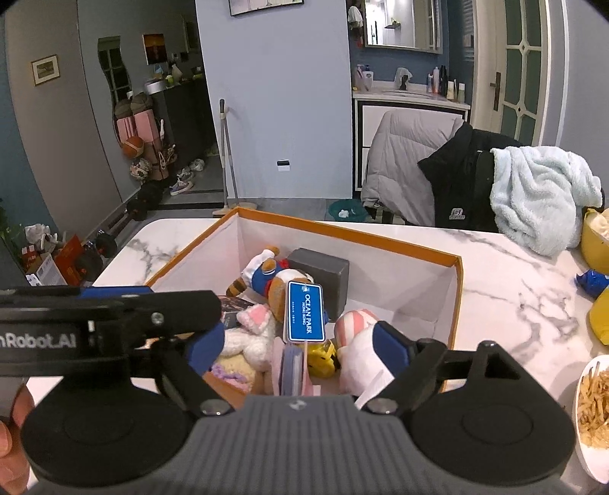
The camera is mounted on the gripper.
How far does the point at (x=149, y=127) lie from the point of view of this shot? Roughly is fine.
About 7 ft.

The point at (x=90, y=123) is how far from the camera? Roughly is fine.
About 6 ft.

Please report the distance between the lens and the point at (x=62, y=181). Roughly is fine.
About 5 ft.

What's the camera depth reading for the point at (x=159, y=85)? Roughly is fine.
About 7 ft.

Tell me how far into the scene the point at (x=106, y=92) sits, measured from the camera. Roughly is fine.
About 6 ft.

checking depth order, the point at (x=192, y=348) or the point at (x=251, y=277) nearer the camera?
The point at (x=192, y=348).

